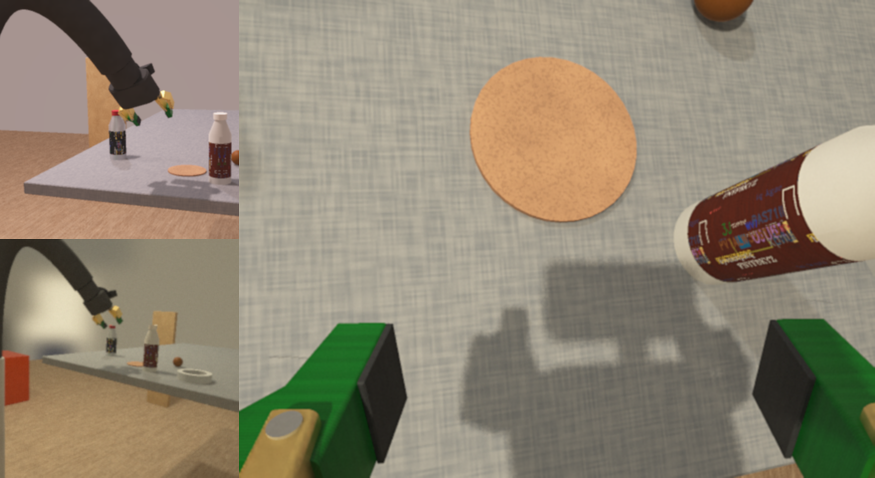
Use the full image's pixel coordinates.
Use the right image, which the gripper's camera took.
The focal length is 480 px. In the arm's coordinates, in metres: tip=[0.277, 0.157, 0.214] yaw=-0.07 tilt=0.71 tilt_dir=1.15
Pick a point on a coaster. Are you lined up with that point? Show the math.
Coaster: pixel (552, 139)
Spot straight below the gripper: (478, 345)
Gap right in the picture ≈ 0.038 m
Gap up in the picture ≈ 0.111 m
Picture right, in the arm's axes = (cos(yaw), sin(yaw)) = (cos(-0.07), sin(-0.07)) = (0.998, -0.070)
Picture up, in the arm's axes = (-sin(yaw), cos(yaw)) = (0.070, 0.998)
Move = gap right × picture right + gap up × picture up = 0.038 × (0.998, -0.070) + 0.111 × (0.070, 0.998) = (0.046, 0.108) m
Goal = tip + move = (0.277, 0.157) + (0.046, 0.108) = (0.323, 0.265) m
Distance to move = √(0.046² + 0.108²) = 0.117 m
Lined up (within 0.02 m)? 0.117 ≥ 0.02, so no
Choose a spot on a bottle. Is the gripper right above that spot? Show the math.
Bottle: pixel (786, 216)
Spot straight below the gripper: (478, 345)
Gap right in the picture ≈ 0.114 m
Gap up in the picture ≈ 0.051 m
Picture right, in the arm's axes = (cos(yaw), sin(yaw)) = (cos(-0.07), sin(-0.07)) = (0.998, -0.070)
Picture up, in the arm's axes = (-sin(yaw), cos(yaw)) = (0.070, 0.998)
Move = gap right × picture right + gap up × picture up = 0.114 × (0.998, -0.070) + 0.051 × (0.070, 0.998) = (0.117, 0.043) m
Goal = tip + move = (0.277, 0.157) + (0.117, 0.043) = (0.394, 0.200) m
Distance to move = √(0.117² + 0.043²) = 0.125 m
Lined up (within 0.02 m)? 0.125 ≥ 0.02, so no
